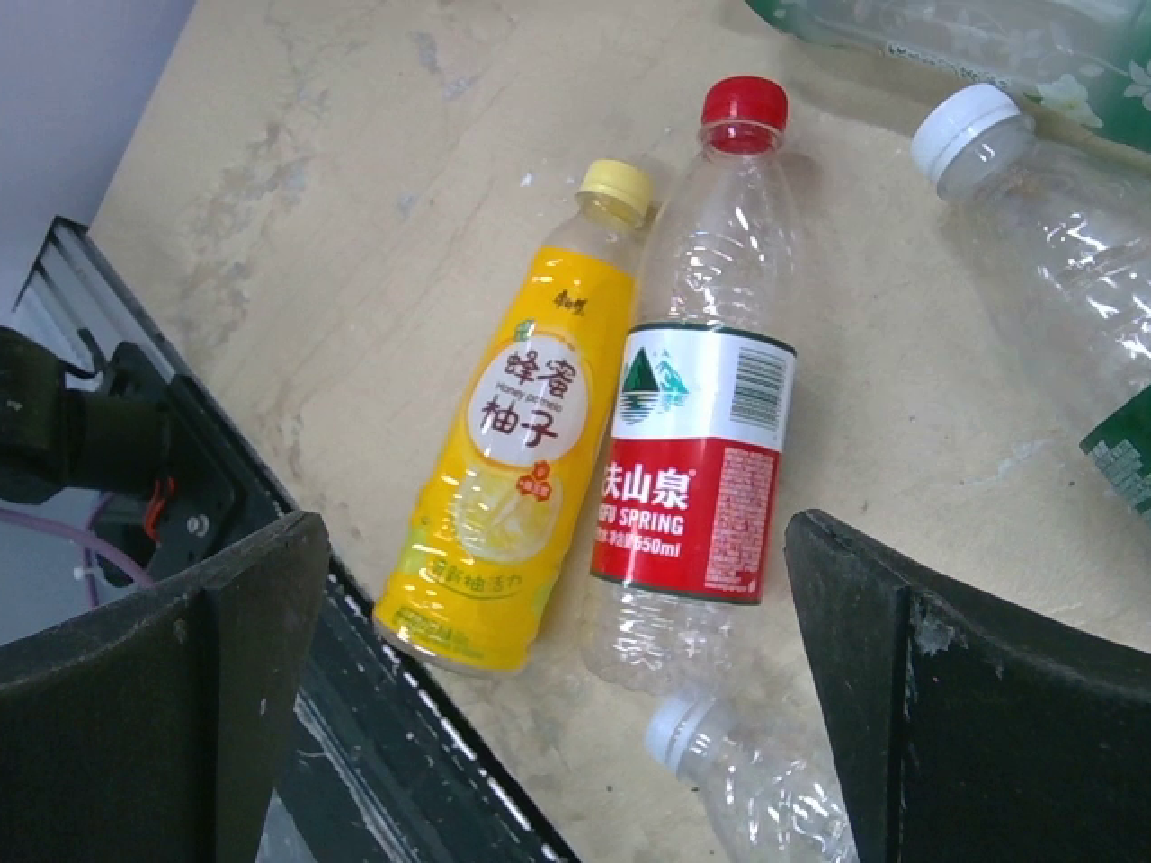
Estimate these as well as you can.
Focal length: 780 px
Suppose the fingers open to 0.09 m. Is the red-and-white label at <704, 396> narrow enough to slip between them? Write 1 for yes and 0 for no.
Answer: 1
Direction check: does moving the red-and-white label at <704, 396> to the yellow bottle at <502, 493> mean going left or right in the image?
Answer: left
